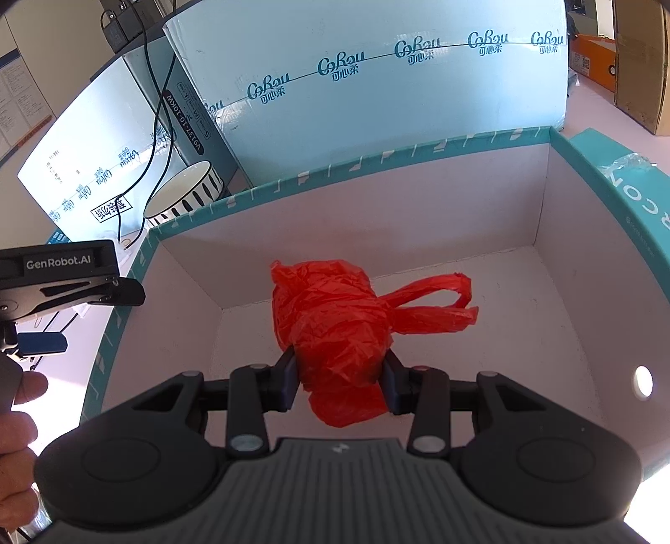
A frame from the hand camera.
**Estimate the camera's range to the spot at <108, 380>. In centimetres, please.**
13.8

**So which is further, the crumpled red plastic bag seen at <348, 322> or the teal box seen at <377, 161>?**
teal box

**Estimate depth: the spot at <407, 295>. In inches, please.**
5.2

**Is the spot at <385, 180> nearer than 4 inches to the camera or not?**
no

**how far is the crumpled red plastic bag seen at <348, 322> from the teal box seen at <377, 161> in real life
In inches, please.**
4.0

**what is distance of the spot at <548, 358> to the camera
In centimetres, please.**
16.7

